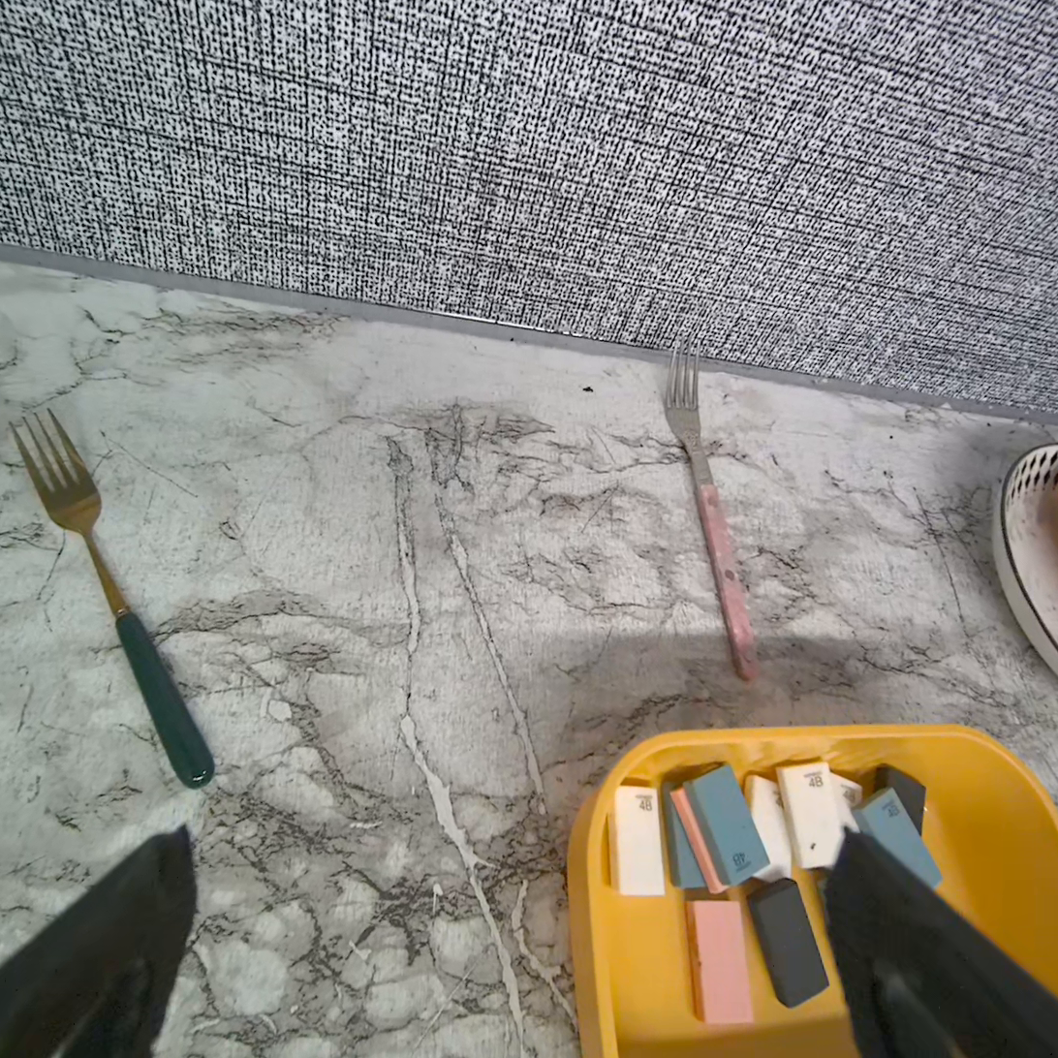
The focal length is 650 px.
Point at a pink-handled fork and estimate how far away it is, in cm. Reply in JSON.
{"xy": [719, 548], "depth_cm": 39.6}
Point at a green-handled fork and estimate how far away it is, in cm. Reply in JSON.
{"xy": [120, 597], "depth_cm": 30.7}
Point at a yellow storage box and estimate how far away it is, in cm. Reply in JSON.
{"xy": [588, 960], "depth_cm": 25.1}
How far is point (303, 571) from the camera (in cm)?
33.6
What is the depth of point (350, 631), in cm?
32.9
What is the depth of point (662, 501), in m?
0.408
